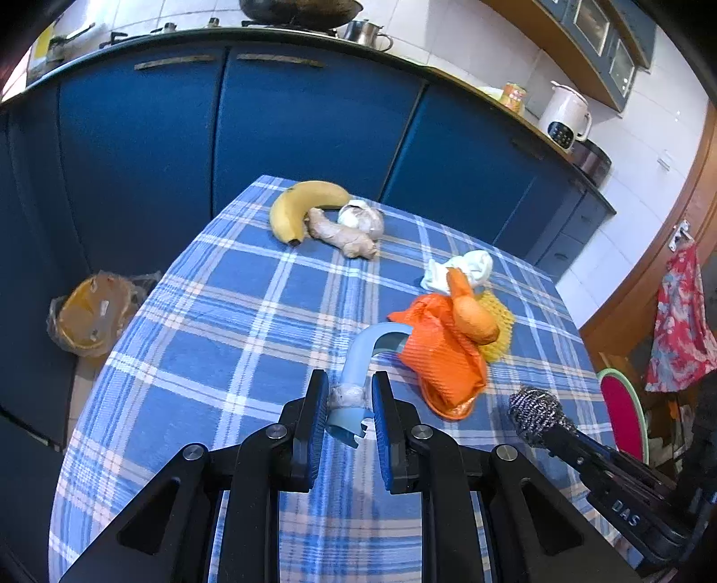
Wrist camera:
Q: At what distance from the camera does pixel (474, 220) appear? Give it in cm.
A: approx. 74.3 cm
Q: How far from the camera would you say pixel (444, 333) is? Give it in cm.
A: approx. 19.5 cm
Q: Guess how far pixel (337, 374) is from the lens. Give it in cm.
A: approx. 19.2 cm
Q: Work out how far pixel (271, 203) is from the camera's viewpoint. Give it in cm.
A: approx. 32.2 cm
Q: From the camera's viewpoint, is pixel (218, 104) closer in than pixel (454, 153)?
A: yes
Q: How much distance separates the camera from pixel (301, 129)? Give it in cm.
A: approx. 44.2 cm
